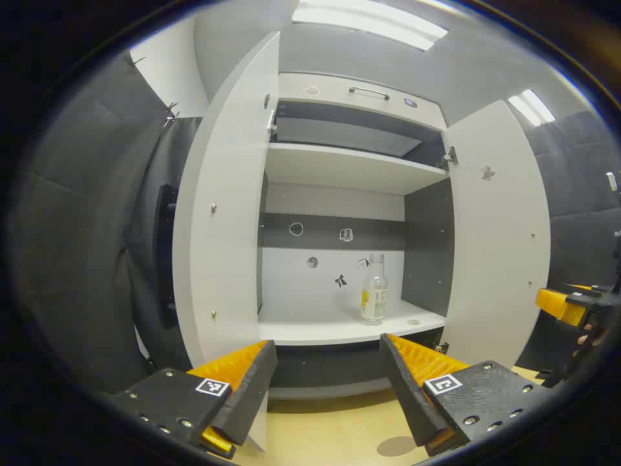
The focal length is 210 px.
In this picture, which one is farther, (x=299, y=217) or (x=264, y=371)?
(x=299, y=217)

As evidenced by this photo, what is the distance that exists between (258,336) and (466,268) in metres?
0.498

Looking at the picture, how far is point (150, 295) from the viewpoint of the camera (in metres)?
0.667

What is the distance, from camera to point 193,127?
926mm

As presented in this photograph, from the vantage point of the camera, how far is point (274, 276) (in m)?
0.653

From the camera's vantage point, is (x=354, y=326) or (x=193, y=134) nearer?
(x=354, y=326)

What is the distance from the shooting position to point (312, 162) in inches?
19.62

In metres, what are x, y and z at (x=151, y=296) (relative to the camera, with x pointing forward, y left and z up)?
(0.669, 0.708, -0.308)

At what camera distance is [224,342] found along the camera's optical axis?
17.1 centimetres

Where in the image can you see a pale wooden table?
(327, 421)

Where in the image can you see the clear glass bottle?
[374, 290]

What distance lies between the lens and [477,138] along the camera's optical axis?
0.320m

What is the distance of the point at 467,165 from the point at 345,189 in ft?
1.363

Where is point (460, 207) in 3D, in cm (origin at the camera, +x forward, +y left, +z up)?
(41.4, -37.2, 7.5)

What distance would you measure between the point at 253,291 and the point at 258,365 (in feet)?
0.834

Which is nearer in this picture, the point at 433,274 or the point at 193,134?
the point at 433,274

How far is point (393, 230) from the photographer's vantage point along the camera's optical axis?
0.699 meters

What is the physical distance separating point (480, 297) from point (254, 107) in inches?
22.60

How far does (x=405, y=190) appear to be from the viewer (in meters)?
0.649
